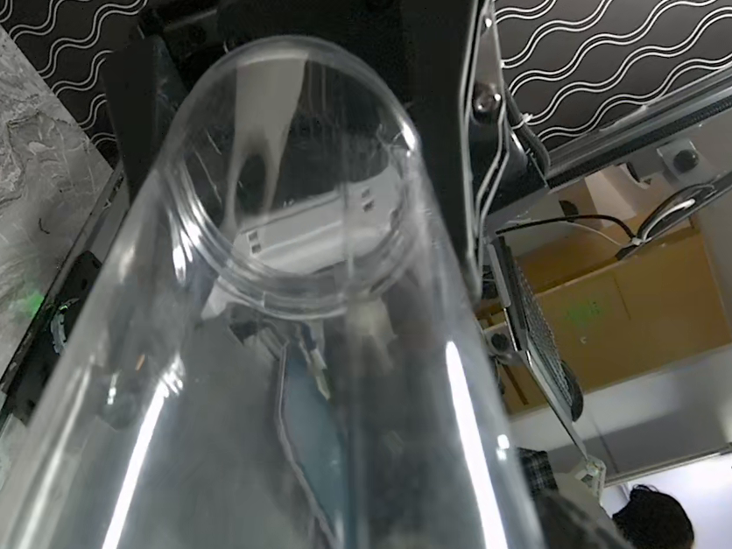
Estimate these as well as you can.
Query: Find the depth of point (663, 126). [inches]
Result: 29.0 in
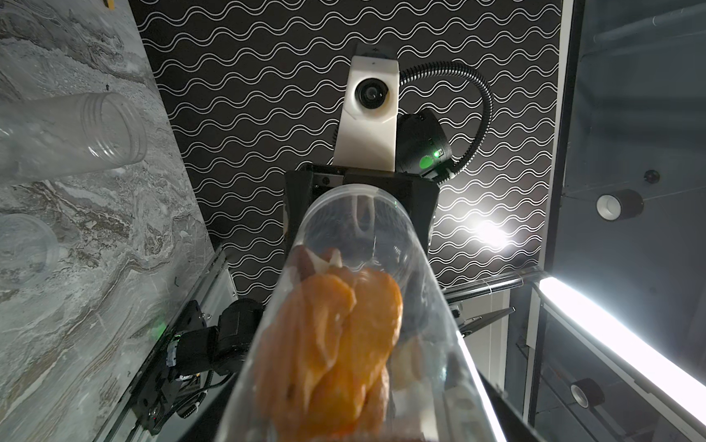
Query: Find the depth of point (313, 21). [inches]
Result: 22.9 in
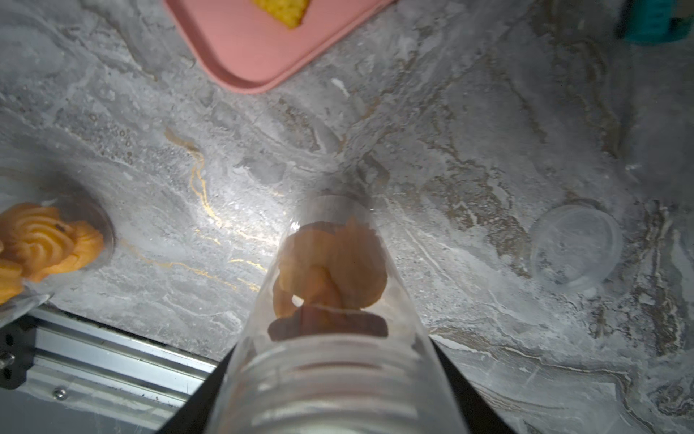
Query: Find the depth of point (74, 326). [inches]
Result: 8.3 in
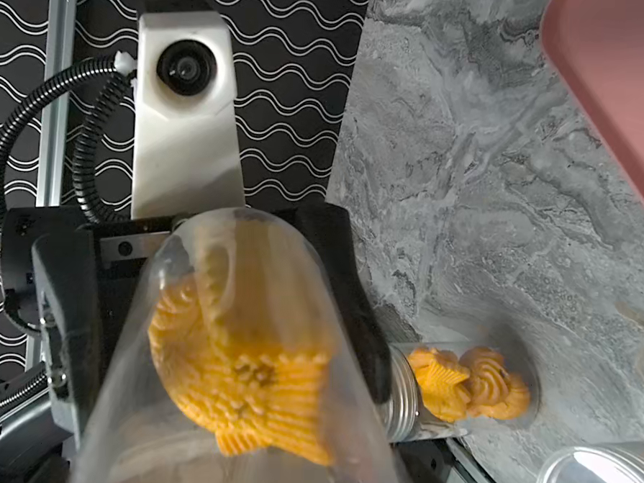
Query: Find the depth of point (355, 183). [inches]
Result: 25.5 in
